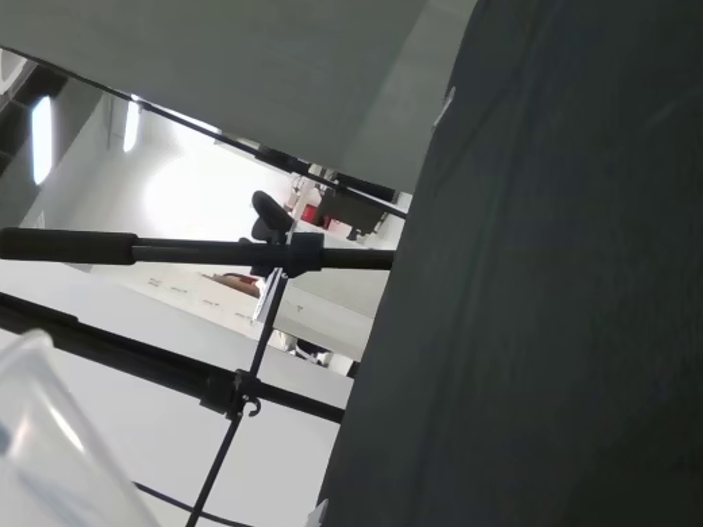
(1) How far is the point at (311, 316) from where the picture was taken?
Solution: 111.3 in.
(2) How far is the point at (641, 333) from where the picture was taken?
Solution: 9.0 in.
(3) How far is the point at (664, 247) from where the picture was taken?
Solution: 9.3 in.
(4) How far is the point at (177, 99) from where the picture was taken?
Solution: 88.1 in.
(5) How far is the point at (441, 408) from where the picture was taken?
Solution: 15.0 in.
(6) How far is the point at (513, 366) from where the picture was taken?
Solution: 12.3 in.
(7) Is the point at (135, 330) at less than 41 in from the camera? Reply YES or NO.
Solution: NO.
